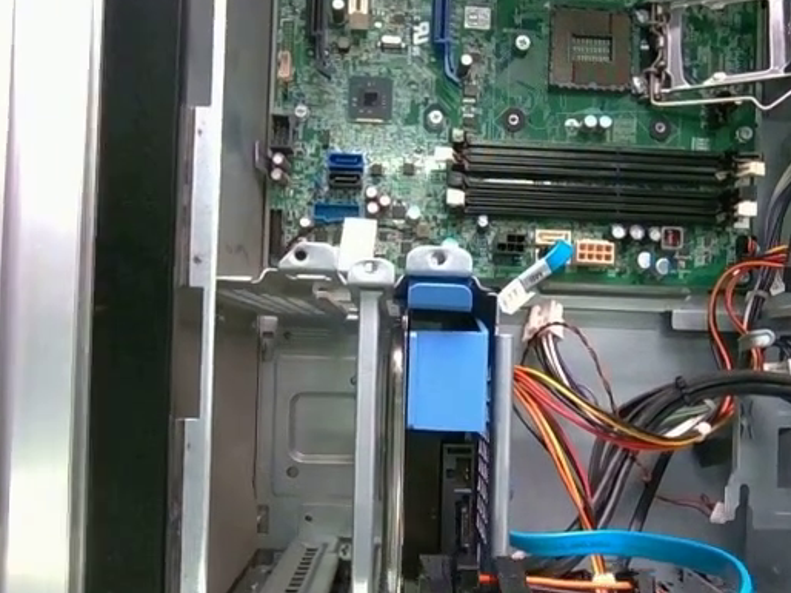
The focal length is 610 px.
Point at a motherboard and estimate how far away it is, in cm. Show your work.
Pixel: (467, 108)
Endpoints: (270, 130), (756, 130)
Size in the image = 756 - 270 = 486 px
Actual size ≈ 24.6 cm
Distance = focal length × actual size / size in the image = 610 × 24.6 / 486 = 30.9 cm
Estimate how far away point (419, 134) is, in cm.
30.4
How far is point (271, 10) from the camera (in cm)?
30.0
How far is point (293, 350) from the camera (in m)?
0.315
